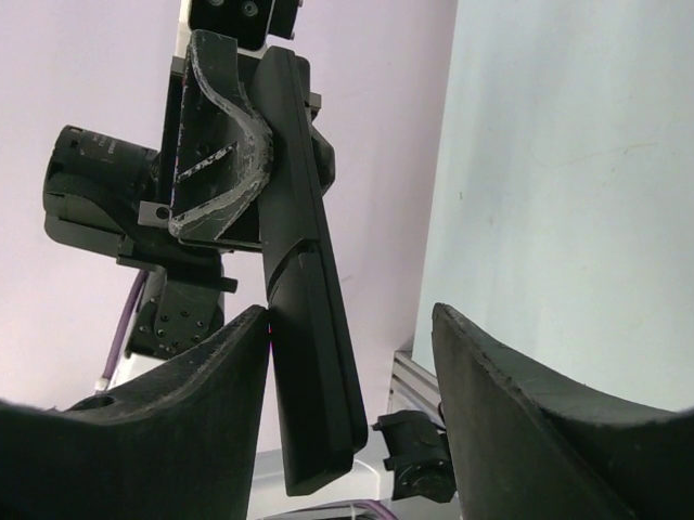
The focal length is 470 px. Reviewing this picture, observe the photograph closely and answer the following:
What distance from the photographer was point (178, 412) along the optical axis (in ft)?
0.232

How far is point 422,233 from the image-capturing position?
0.843 m

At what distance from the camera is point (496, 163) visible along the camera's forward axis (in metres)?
0.614

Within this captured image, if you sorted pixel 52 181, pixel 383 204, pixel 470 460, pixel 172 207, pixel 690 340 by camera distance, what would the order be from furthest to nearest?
pixel 383 204 → pixel 690 340 → pixel 52 181 → pixel 172 207 → pixel 470 460

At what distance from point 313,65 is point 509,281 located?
1.525 ft

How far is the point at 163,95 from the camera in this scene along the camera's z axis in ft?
2.269

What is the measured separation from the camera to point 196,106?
0.218m

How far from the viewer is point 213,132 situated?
0.215 m

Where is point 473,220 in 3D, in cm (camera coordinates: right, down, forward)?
(17.8, -5.6, 65.4)

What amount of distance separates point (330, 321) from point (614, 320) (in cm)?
38.8

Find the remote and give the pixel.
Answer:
(308, 359)

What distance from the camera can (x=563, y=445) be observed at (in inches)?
2.27

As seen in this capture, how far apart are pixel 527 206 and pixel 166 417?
54.3 centimetres

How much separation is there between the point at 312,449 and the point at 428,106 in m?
0.792

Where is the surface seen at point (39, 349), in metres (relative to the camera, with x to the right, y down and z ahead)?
(-0.447, 0.130, 0.679)

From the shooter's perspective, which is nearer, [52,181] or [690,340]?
[52,181]

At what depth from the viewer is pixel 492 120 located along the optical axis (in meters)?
0.631

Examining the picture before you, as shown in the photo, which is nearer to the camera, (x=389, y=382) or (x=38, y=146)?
(x=38, y=146)
